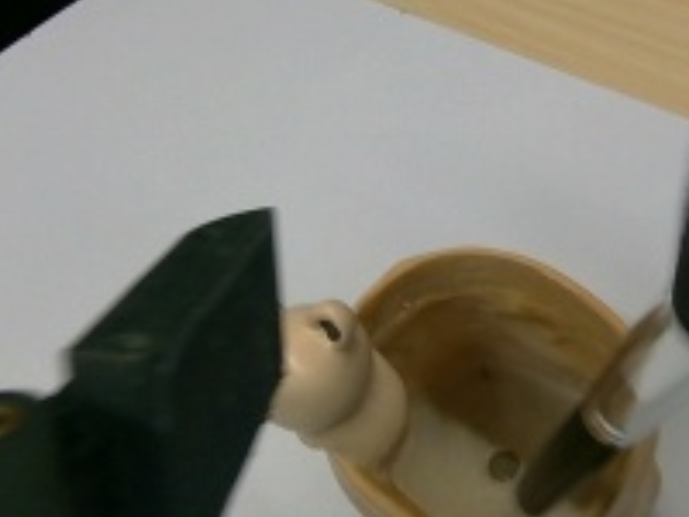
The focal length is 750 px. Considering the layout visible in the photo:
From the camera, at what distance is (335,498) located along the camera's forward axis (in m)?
0.24

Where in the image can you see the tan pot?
(518, 487)

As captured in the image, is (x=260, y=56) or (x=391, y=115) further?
(x=260, y=56)

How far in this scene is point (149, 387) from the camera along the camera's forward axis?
0.07 meters

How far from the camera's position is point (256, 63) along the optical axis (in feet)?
1.26

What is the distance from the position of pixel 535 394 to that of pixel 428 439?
37mm

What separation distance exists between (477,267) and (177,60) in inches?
10.94

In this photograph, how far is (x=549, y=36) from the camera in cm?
35.8

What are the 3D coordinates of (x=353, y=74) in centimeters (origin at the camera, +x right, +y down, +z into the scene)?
(0.5, -8.8, 35.8)

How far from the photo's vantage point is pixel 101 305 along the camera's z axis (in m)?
0.32

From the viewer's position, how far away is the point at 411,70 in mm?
347

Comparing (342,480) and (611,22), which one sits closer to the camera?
(342,480)

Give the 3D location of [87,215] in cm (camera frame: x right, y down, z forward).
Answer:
(-11.2, -2.0, 35.5)

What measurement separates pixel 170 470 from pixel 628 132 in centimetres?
25.9

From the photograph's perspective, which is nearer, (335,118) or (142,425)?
(142,425)

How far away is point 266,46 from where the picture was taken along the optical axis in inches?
15.45

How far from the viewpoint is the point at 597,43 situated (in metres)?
0.34

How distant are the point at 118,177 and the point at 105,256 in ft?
0.15
